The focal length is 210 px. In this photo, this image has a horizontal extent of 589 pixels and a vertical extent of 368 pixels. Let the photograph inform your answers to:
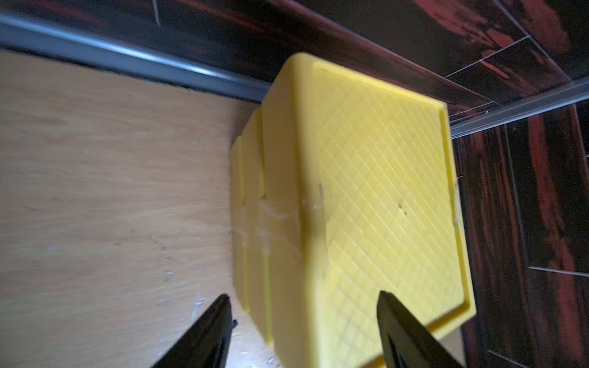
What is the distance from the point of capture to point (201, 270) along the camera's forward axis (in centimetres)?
28.4

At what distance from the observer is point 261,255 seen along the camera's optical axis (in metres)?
0.185

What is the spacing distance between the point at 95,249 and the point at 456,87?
640mm

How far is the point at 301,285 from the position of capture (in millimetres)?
120

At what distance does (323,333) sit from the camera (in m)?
0.115

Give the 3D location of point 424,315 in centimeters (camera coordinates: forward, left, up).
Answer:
(16.5, -9.8, -9.7)

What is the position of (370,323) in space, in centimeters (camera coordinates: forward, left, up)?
(13.5, -4.4, -8.4)

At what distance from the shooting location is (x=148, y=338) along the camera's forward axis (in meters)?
0.247

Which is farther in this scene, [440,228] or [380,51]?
[380,51]

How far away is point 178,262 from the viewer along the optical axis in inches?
10.69

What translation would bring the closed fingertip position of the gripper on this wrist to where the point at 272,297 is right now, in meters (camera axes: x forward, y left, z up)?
(0.066, 0.023, -0.031)

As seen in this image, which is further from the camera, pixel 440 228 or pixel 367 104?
pixel 440 228

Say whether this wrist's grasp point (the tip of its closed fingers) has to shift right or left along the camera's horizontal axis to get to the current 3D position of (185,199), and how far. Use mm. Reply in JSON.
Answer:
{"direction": "left", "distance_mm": 161}

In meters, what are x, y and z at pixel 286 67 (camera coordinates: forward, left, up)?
(0.137, 0.010, 0.074)

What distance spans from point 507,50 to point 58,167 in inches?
24.17

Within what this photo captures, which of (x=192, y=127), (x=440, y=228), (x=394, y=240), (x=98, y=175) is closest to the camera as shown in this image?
(x=394, y=240)

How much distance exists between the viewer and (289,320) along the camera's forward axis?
0.136 metres

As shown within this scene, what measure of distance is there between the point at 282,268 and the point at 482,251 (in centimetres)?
67.9

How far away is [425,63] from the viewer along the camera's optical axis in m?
0.339

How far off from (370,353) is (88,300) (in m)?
0.294

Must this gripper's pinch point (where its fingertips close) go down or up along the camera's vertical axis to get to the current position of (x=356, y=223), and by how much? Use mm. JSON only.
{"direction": "up", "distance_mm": 27}

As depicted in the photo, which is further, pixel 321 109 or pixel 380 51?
pixel 380 51

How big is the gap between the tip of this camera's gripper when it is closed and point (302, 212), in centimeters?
4.4

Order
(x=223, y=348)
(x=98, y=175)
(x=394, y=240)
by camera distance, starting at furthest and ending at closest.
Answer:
(x=98, y=175)
(x=394, y=240)
(x=223, y=348)

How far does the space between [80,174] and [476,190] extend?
0.820m

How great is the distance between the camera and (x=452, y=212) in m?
0.203

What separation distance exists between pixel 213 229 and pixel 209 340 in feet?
0.790
